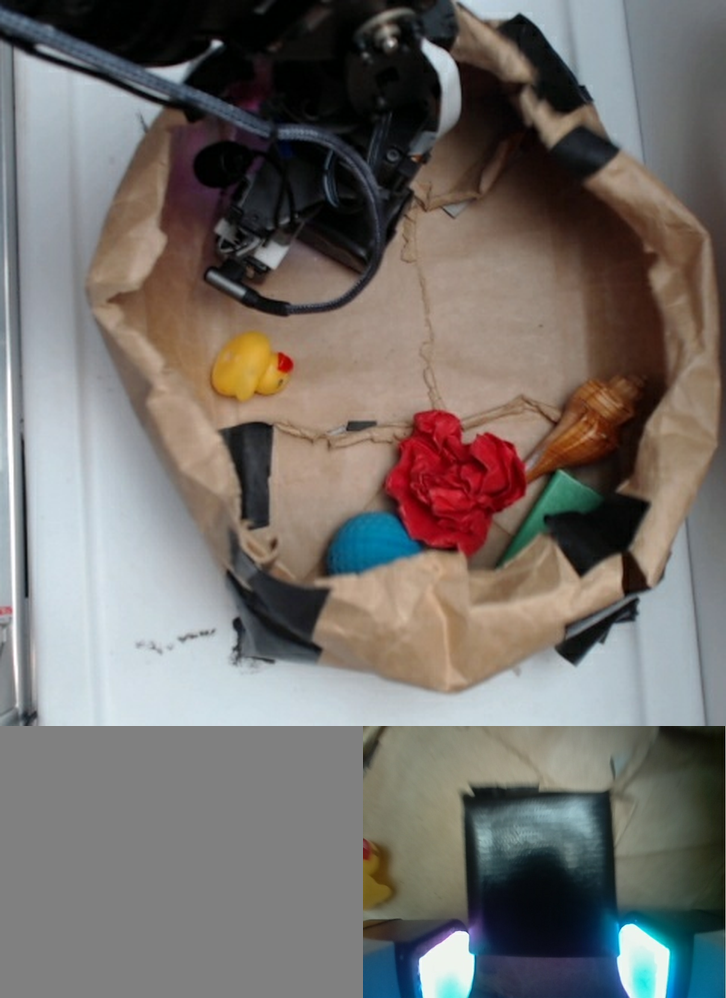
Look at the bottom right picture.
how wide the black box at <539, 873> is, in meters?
0.061 meters
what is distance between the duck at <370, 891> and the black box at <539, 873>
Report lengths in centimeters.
7.3 centimeters
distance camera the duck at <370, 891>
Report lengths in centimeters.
7.5 centimeters
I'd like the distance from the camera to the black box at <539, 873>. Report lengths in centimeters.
7.6 centimeters
